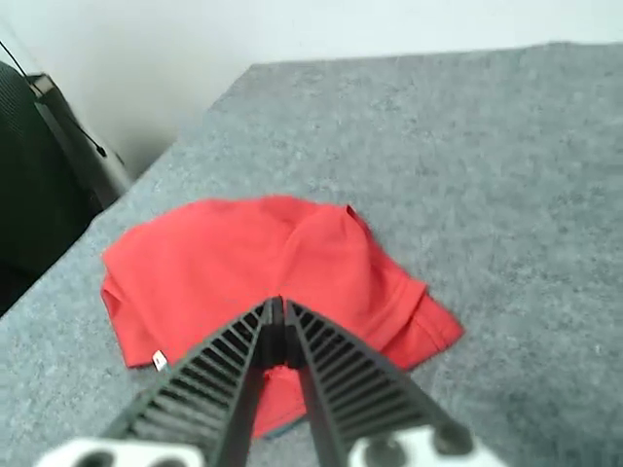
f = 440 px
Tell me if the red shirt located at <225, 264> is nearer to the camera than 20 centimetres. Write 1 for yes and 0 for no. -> 0
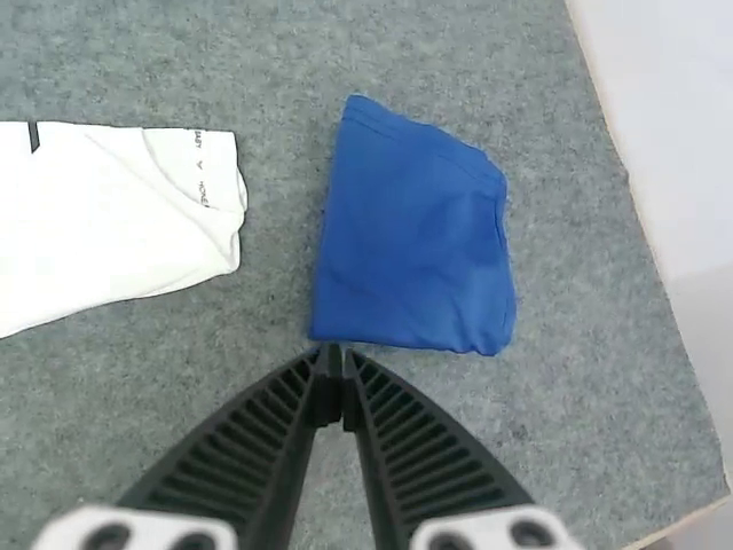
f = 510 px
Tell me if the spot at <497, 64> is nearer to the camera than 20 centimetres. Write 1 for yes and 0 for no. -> 0
